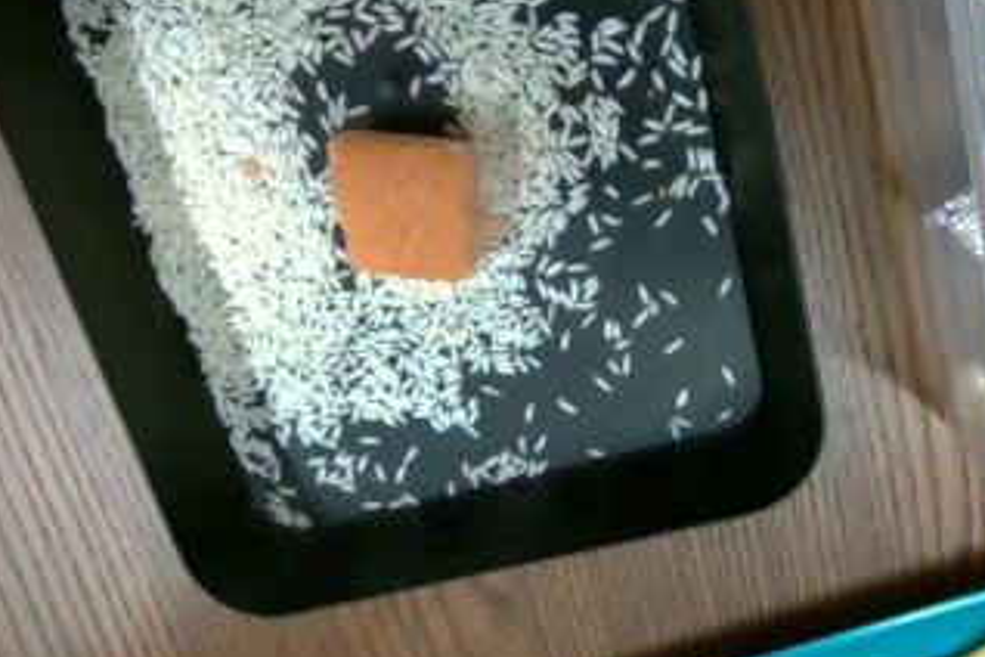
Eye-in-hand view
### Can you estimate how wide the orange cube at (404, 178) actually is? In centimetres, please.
Roughly 4 cm

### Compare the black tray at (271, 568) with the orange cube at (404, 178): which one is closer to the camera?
The orange cube

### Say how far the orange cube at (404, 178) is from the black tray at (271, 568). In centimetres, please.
Roughly 13 cm

